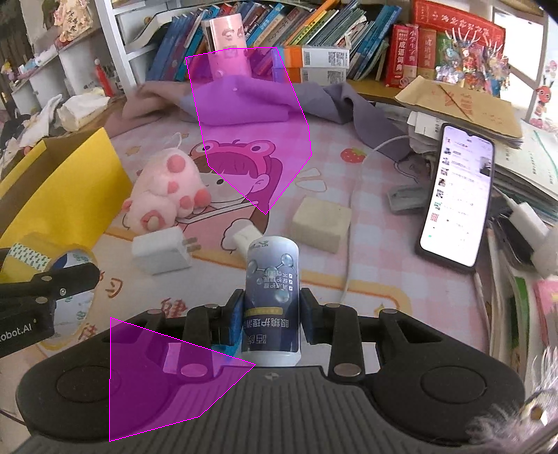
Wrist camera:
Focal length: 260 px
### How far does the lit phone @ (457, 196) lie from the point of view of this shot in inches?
8.6

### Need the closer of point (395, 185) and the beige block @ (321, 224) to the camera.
beige block @ (321, 224)

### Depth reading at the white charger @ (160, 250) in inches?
9.0

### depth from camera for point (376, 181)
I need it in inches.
12.1

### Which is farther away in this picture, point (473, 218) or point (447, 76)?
point (447, 76)

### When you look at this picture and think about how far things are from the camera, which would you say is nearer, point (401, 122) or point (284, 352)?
point (284, 352)

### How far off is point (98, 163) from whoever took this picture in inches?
10.8

